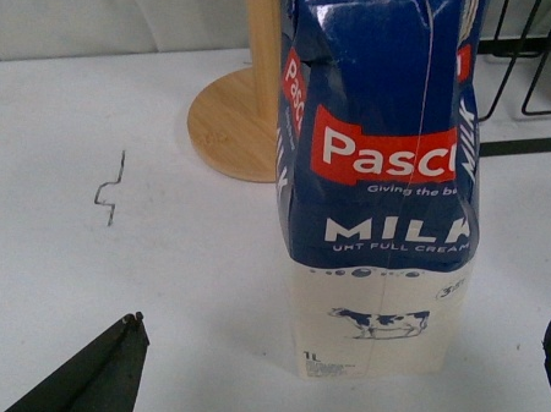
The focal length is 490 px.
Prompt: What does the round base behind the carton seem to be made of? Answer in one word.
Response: Wood

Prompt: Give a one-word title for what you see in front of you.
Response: Carton

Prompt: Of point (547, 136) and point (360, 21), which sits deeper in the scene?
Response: Between point (547, 136) and point (360, 21), the one lying at greater depth is point (547, 136).

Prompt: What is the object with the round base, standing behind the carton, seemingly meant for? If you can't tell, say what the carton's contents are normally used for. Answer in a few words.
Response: The carton's contents are for drinking

